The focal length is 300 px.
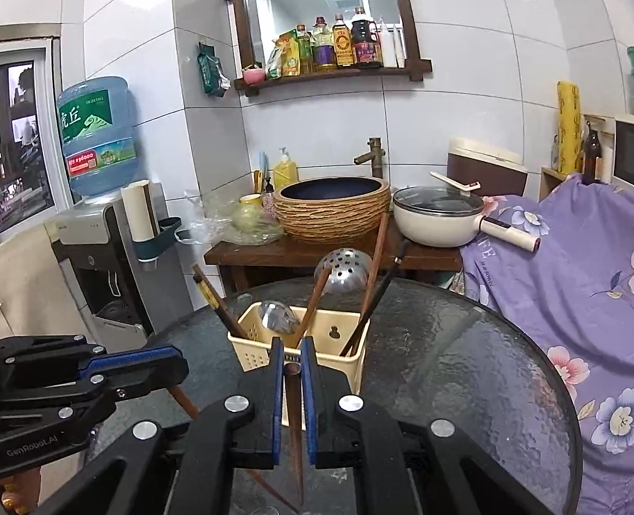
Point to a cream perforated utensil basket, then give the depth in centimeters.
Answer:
[338,330], 34.0 centimeters

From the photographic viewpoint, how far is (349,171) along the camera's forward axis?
1.19m

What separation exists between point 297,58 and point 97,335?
135.1cm

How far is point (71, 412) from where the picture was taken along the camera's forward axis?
74mm

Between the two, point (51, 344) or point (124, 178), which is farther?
point (124, 178)

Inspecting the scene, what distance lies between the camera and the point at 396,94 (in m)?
1.01

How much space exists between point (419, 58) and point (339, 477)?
1.24 meters

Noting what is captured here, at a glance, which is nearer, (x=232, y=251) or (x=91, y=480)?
(x=91, y=480)

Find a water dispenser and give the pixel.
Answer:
(96, 197)

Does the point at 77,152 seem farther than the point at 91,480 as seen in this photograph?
Yes

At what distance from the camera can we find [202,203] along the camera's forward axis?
932mm

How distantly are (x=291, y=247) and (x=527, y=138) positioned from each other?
1074 millimetres

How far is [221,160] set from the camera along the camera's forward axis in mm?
1032

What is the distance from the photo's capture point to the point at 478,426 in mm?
315

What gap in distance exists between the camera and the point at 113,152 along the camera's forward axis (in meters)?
0.72

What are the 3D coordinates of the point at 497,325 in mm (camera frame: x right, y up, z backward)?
(355, -128, -493)

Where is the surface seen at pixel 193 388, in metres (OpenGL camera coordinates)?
(-0.199, -0.215, -0.425)

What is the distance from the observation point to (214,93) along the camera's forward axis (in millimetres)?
896

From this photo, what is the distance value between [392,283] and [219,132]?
0.82 metres
